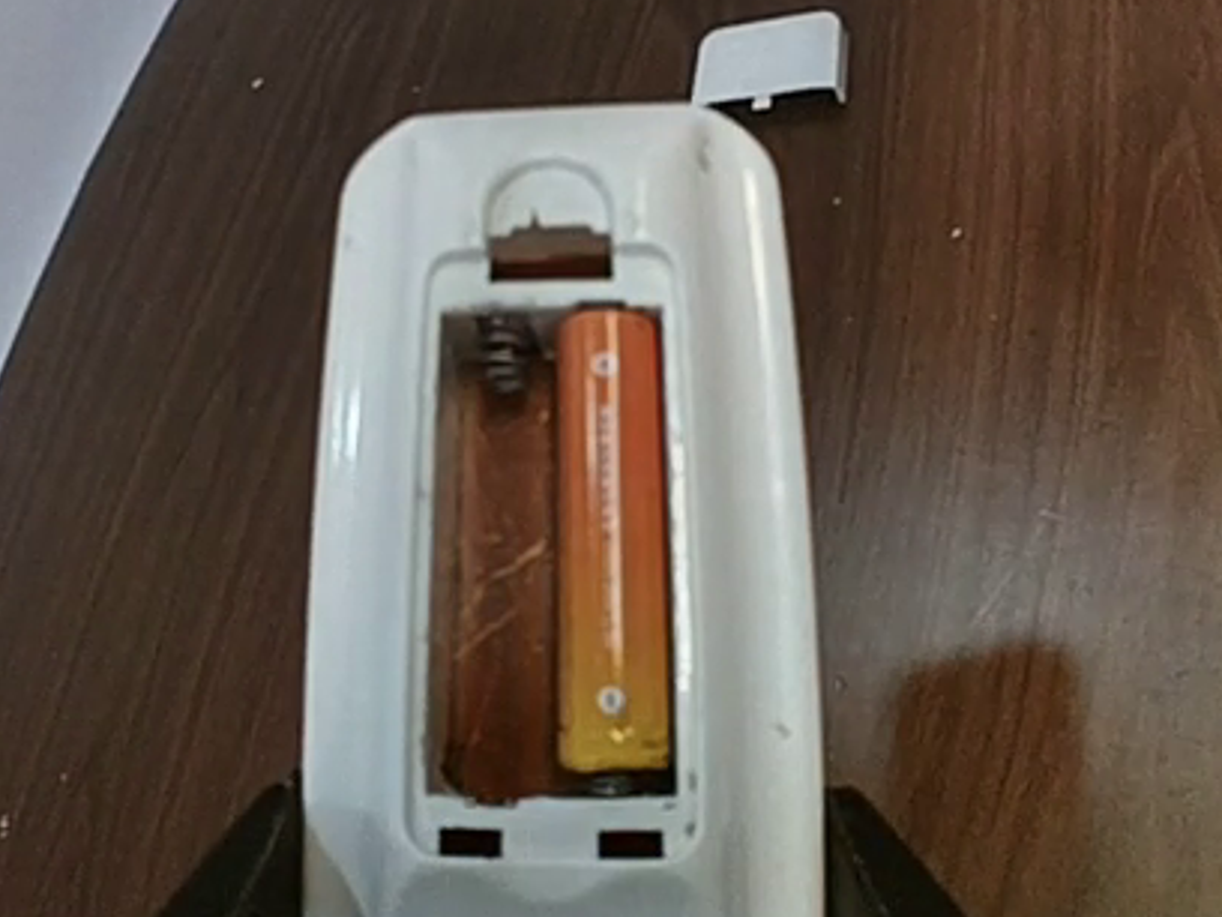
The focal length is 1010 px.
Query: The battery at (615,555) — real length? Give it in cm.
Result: Looks like 4.3 cm.
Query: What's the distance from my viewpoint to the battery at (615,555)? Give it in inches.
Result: The battery at (615,555) sits about 3.4 in away.
